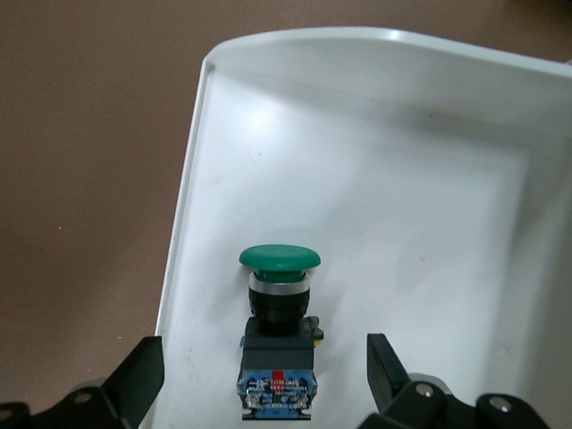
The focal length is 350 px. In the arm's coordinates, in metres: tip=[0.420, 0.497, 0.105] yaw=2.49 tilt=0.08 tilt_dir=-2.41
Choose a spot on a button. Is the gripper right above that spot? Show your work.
Button: pixel (279, 335)
Going straight down, the gripper lands at: (265, 341)
Offset right in the image: about 0.008 m
Offset up in the image: about 0.005 m
Image right, in the arm's axes = (cos(yaw), sin(yaw)) = (cos(2.49), sin(2.49)) = (-0.795, 0.606)
Image up, in the arm's axes = (-sin(yaw), cos(yaw)) = (-0.606, -0.795)
Move = offset right * image right + offset up * image up = 0.008 * (-0.795, 0.606) + 0.005 * (-0.606, -0.795) = (-0.009, 0.001) m
Target = tip + move = (0.420, 0.497) + (-0.009, 0.001) = (0.411, 0.498) m
Distance to move = sqrt((-0.009)^2 + 0.001^2) = 0.009 m
Lined up (within 0.02 m)? 0.009 < 0.02, so yes
